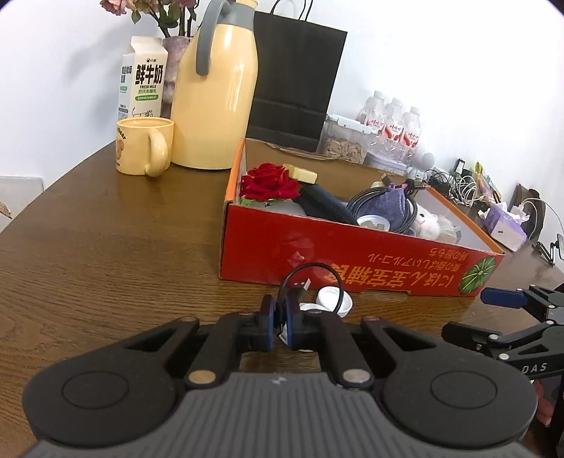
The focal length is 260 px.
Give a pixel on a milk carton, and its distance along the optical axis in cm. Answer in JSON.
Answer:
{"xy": [142, 81], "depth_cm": 37.7}

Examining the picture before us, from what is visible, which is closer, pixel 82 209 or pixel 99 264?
pixel 99 264

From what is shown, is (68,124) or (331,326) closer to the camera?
(331,326)

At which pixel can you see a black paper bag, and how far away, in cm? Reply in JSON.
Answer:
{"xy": [296, 78], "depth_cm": 48.2}

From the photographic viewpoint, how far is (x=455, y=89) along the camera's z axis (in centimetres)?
61.0

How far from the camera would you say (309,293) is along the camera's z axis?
0.223 metres

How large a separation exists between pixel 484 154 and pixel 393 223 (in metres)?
0.851

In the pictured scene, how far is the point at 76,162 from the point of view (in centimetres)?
58.2

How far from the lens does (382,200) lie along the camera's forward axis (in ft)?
1.003

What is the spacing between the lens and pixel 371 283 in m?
0.230

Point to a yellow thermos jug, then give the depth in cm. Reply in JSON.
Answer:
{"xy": [217, 102], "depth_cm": 36.2}

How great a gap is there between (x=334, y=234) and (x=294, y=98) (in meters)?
0.426

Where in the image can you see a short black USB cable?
(297, 295)

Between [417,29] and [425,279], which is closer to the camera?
[425,279]

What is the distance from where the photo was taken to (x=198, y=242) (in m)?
0.253

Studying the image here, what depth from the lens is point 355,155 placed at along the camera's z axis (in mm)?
567

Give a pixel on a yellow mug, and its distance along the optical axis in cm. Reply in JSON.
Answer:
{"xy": [142, 146], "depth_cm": 32.8}

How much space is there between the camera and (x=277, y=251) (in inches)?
7.84

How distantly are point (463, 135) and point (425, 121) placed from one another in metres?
0.189

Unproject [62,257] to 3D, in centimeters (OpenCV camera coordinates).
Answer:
(-20.1, 2.0, 18.1)

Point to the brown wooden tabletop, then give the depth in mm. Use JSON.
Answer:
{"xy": [105, 247], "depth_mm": 210}

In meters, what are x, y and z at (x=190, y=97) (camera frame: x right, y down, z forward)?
(-0.140, -0.214, 0.353)
